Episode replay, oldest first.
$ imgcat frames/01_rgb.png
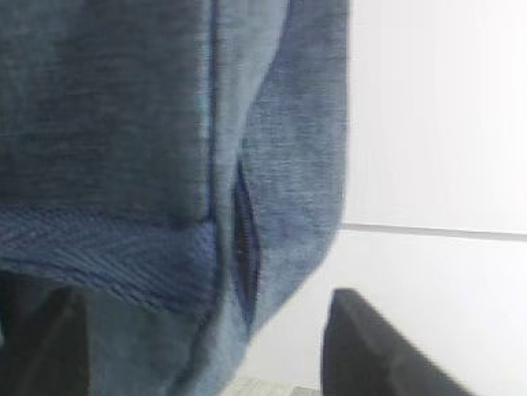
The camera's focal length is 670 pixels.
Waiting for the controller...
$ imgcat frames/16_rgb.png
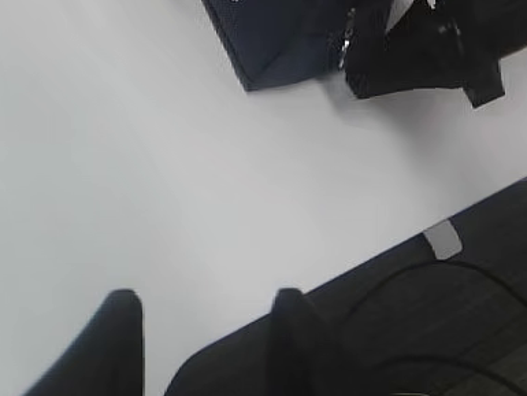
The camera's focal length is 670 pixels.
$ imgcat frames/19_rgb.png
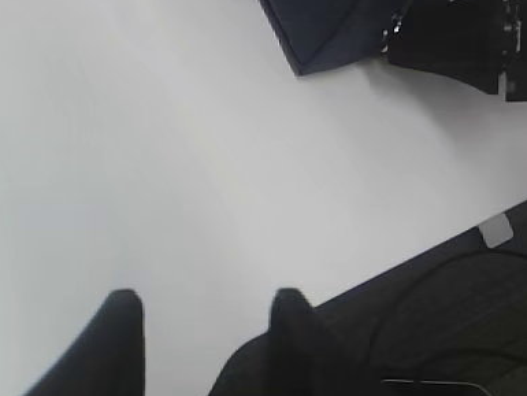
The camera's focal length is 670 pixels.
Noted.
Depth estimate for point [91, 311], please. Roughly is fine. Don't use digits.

Forty-six centimetres.

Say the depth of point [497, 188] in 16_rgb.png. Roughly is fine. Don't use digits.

Fifty-seven centimetres.

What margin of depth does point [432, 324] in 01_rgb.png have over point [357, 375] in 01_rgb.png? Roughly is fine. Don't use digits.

One hundred eight centimetres.

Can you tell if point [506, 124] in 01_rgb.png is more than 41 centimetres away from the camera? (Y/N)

Y.

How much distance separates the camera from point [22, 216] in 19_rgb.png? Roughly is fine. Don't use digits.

Forty-seven centimetres.

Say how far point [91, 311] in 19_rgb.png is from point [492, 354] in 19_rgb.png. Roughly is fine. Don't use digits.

Ninety-five centimetres.

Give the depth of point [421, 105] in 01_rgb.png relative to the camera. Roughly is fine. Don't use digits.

Ninety-eight centimetres.

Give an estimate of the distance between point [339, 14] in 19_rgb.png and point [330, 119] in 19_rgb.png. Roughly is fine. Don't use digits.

Nine centimetres.

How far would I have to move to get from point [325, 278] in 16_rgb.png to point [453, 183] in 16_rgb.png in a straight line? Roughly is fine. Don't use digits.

Fourteen centimetres.

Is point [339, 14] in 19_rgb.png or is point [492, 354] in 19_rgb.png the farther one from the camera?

Point [492, 354] in 19_rgb.png.

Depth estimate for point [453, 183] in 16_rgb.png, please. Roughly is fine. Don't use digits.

Fifty-six centimetres.

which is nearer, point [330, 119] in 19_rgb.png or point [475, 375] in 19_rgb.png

Point [330, 119] in 19_rgb.png.

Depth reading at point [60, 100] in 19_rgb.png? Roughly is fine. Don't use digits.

Fifty centimetres.

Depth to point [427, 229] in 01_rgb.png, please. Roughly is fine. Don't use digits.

One hundred eight centimetres.

